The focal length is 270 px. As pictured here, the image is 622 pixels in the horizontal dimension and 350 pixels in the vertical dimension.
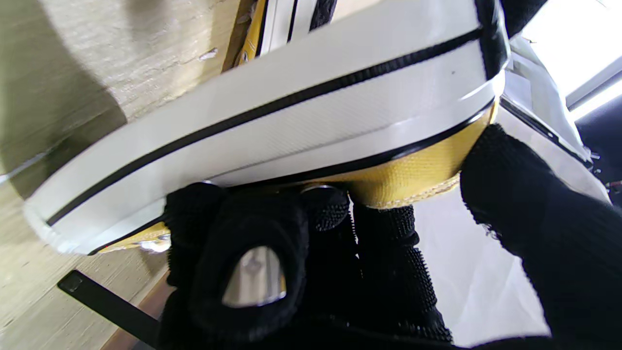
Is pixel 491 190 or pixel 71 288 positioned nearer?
pixel 491 190

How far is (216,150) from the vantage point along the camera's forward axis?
0.239ft

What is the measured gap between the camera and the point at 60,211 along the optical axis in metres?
0.095

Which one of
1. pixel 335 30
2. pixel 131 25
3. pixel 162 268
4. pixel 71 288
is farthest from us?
pixel 162 268

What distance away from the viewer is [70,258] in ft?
0.635

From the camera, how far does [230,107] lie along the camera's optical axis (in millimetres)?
66

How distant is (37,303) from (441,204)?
2.308ft

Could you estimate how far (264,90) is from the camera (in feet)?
0.207

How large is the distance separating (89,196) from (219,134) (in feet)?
0.189

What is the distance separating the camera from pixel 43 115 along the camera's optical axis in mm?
118

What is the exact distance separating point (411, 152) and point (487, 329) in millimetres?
647

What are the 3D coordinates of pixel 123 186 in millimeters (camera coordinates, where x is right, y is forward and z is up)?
(-62, 85, -5)

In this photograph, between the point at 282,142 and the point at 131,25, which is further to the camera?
the point at 131,25

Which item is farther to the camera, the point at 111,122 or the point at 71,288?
the point at 71,288

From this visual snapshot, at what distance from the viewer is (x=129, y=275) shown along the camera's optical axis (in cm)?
31.4

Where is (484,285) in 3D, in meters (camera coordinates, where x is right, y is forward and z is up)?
(0.368, 0.581, -0.248)

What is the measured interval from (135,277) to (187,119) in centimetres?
35.7

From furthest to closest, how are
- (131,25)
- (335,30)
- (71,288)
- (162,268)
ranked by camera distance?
(162,268), (71,288), (131,25), (335,30)

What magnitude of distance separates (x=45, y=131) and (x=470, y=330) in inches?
26.45

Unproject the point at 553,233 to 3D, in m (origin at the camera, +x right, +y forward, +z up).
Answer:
(0.051, 0.056, -0.013)

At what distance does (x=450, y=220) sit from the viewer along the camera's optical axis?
64.9 centimetres

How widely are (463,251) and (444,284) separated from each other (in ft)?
0.347

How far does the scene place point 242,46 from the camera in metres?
0.247
